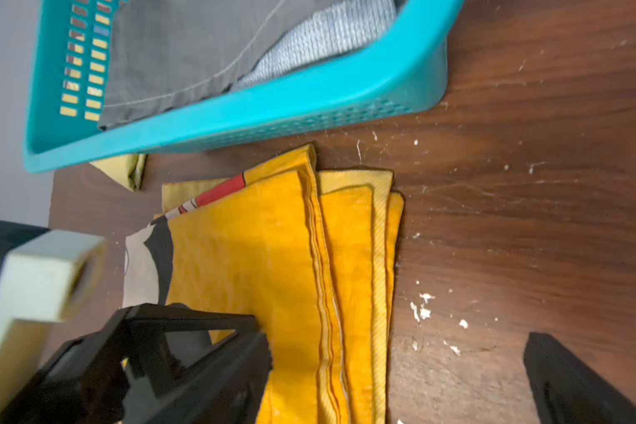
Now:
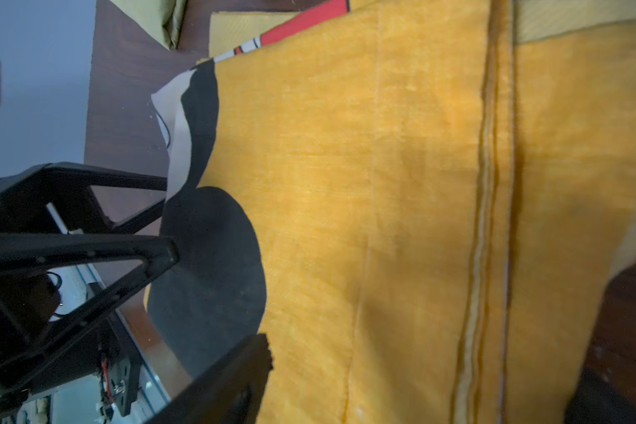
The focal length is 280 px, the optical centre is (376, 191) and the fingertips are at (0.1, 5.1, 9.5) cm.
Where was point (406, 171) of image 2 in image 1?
[282, 267]
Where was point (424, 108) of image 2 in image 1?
[285, 233]
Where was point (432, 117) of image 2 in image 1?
[289, 237]
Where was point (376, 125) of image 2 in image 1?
[266, 245]
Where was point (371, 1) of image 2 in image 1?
[254, 179]
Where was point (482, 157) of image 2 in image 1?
[312, 253]
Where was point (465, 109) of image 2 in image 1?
[301, 232]
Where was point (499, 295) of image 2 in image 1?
[335, 316]
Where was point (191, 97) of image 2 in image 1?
[153, 242]
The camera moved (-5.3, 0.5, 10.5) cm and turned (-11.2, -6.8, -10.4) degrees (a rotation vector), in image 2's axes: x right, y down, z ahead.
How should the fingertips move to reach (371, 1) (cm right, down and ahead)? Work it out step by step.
In image 1: (254, 179)
Lens distortion: small, but non-square pixels can throw off triangulation
Estimated depth ≈ 11.9 cm
Right of the camera ≈ -0.2 cm
Down from the camera ≈ -7.6 cm
Offset = (right, down, depth) - fingertips = (-0.2, -7.6, 11.9) - (0.1, 5.1, 9.5) = (-0.3, -12.7, 2.4) cm
Between the fingers? no
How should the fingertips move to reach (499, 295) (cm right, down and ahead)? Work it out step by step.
In image 1: (335, 316)
Lens distortion: small
Corrected for the turn = (335, 316) rotated by (11.2, 6.8, 10.4) degrees = (354, 248)
Shift in x = 354 - 499 = -145 px
Pixels from centre = 354 - 376 = -22 px
Depth = (focal length * move right - pixels from centre * move ahead) / shift = (280 * (-5.3) - (-22) * 10.5) / (-145) = (-1484 - (-231)) / (-145) = -1253 / (-145) = 8.6 cm
Right of the camera ≈ 3.8 cm
Down from the camera ≈ 3.0 cm
Offset = (right, down, depth) - fingertips = (3.8, 3.0, 8.6) - (0.1, 5.1, 9.5) = (3.7, -2.1, -0.9) cm
Between the fingers? no
